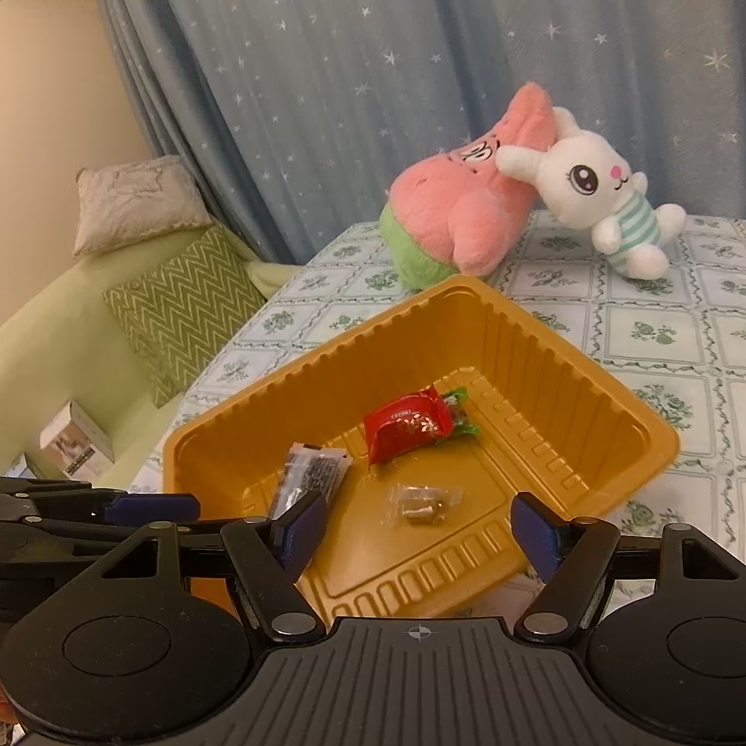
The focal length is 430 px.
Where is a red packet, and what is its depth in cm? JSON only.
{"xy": [418, 418], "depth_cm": 28.2}
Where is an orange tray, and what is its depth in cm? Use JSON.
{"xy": [564, 434], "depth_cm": 25.5}
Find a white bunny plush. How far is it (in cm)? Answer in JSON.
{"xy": [584, 182], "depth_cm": 32.8}
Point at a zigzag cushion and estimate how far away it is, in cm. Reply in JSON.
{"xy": [179, 311], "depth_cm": 100.4}
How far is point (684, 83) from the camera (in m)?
0.36
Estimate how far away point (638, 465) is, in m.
0.18
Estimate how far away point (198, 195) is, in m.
1.09
